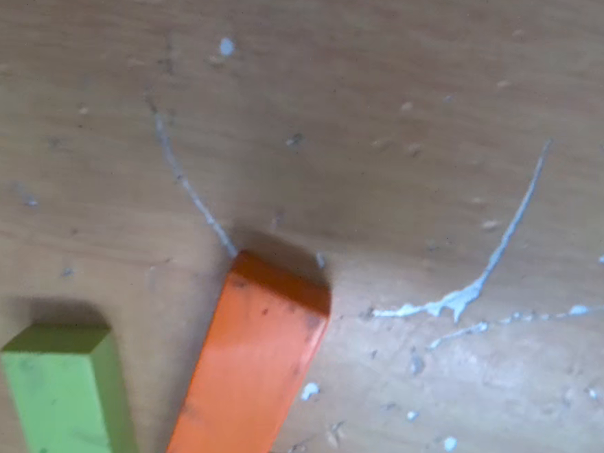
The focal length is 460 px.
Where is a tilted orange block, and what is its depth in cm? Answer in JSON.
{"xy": [244, 394], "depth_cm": 13.0}
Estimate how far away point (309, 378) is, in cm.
14.3
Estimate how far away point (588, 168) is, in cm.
10.9
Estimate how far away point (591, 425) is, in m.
0.134
